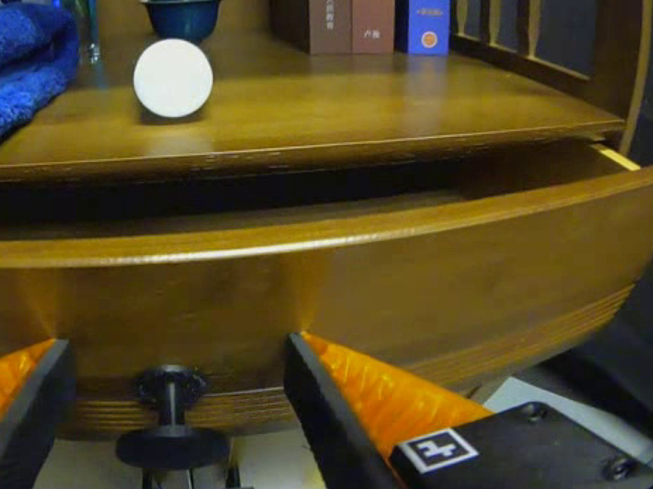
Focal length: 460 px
From the camera's viewpoint, the farther of the spot at (120, 364) and the spot at (360, 444) is the spot at (120, 364).
From where the picture was taken, the spot at (93, 354) is about 5 inches away.
From where the picture was taken, the spot at (350, 446) is about 4 inches away.
The depth at the spot at (439, 453) is 3 inches.
Along the camera's viewing axis, the spot at (361, 386) is 5 inches out.
